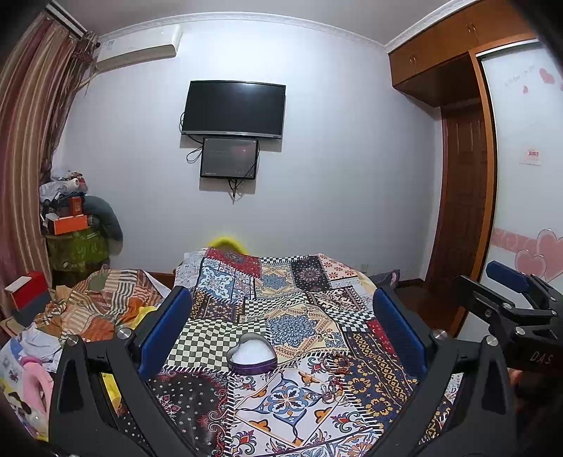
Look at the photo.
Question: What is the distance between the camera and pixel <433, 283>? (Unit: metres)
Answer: About 1.828 m from the camera.

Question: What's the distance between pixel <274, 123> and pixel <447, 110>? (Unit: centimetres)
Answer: They're about 187.7 cm apart.

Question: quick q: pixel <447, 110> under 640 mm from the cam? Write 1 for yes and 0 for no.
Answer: 0

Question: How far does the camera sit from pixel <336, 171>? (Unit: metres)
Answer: That's 1.642 m.

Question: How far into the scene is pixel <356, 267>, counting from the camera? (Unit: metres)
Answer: It's about 1.862 m away.

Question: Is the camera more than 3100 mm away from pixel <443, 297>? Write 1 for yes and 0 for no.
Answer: 0

